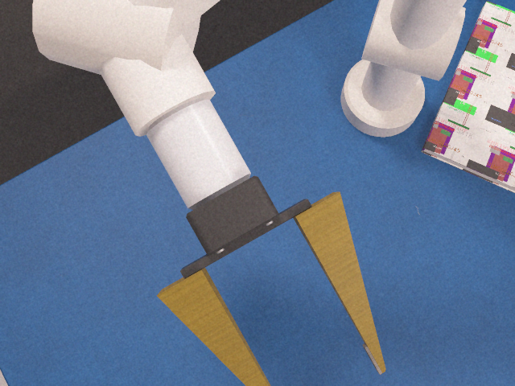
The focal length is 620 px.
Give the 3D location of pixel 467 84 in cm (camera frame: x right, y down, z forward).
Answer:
(26.5, -13.7, 78.0)

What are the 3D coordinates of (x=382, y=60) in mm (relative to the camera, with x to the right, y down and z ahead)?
(127, -134, 626)

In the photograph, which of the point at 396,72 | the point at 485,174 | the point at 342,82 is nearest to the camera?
the point at 396,72

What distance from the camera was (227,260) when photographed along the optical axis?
0.724 meters

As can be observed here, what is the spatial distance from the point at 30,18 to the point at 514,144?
0.671 metres

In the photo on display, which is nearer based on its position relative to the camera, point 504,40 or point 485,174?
point 485,174

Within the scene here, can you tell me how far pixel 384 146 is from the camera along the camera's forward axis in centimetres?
76.9

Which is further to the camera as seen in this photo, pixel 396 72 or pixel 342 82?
pixel 342 82

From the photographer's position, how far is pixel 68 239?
2.391ft

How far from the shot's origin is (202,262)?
0.387 metres

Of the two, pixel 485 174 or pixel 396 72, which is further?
pixel 485 174

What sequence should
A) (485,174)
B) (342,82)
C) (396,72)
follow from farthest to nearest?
(342,82)
(485,174)
(396,72)

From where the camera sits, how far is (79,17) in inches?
14.21

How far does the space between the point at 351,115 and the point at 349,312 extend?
1.339 feet

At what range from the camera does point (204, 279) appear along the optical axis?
0.383m

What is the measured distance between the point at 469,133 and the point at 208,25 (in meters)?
0.580

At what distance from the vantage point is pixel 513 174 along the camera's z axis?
29.38 inches

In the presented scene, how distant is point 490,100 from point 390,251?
23.4cm

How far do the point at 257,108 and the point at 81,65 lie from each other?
0.407 metres

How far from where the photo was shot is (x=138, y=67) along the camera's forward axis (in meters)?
0.367

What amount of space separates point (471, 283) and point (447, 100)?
22.8 cm

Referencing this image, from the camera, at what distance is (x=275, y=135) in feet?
2.530

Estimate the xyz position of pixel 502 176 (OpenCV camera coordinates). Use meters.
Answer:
(0.296, -0.020, 0.745)
